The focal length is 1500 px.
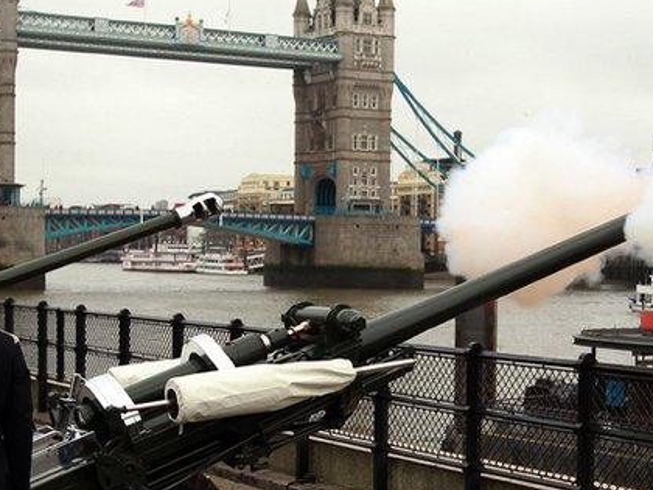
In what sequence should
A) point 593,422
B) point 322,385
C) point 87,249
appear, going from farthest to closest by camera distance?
point 87,249 > point 593,422 > point 322,385

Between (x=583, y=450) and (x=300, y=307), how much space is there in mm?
2408

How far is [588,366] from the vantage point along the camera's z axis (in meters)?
8.74

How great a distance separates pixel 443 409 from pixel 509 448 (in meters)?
0.57

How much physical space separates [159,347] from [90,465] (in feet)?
26.4

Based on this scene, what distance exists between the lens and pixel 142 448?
256 inches

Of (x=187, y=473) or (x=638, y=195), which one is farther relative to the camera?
(x=638, y=195)

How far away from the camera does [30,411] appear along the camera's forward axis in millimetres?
6039

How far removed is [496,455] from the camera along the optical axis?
9814mm

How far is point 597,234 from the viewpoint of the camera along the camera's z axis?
720cm

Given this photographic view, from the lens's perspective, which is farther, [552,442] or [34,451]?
[552,442]

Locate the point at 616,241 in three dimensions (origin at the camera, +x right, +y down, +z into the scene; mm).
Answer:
(1425, -16, 7336)

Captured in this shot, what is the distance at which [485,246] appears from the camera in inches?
360

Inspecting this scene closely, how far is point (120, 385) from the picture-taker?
6864mm

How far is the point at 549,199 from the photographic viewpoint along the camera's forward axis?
8.97 meters

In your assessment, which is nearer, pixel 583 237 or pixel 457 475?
pixel 583 237

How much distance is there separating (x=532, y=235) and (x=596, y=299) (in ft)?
222

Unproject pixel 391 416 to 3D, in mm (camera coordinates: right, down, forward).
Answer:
(464, 1232, 10791)

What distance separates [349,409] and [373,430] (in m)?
3.99

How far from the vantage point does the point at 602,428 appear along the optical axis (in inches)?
345

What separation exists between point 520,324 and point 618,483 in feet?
143

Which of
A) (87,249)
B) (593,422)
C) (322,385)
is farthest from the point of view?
(87,249)

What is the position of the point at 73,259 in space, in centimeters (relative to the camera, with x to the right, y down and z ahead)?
(-172, 10, 1041)
